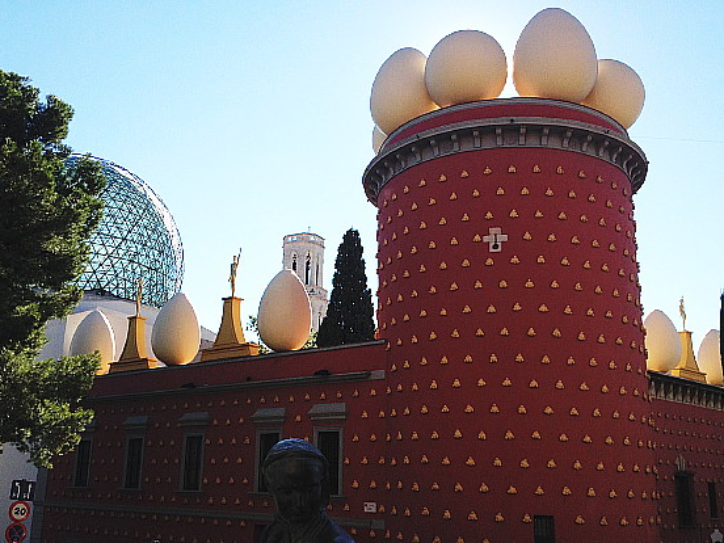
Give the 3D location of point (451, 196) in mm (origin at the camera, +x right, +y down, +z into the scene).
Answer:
(2426, -2037, 19897)

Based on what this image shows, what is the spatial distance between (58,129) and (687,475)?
21.7m

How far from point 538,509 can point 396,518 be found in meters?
3.77

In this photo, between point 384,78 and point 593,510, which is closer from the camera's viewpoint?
point 593,510

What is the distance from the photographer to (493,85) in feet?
66.6

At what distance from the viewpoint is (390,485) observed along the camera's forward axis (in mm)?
19445

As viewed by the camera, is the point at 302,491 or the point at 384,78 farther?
the point at 384,78

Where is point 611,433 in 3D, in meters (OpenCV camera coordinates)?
(6.11, 3.96, 18.07)

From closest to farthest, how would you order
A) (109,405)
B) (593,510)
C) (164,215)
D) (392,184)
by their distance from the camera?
1. (593,510)
2. (392,184)
3. (109,405)
4. (164,215)

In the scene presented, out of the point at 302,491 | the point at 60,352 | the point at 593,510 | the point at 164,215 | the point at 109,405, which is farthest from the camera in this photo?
the point at 164,215

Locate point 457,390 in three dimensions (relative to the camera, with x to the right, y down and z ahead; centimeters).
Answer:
(239, 299, 1855)

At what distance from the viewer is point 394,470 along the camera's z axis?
63.5ft

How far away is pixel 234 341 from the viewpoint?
26476 mm

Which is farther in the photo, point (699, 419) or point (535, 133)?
point (699, 419)

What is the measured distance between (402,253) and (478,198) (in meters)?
2.73

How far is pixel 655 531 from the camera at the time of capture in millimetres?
18551

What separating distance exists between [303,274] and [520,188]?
201ft

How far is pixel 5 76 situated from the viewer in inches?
755

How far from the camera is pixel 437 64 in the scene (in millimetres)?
20488

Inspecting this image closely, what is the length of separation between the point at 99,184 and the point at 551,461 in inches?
543

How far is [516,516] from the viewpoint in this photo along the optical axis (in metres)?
17.2

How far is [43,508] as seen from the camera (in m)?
30.4

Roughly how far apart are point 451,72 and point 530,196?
4079mm
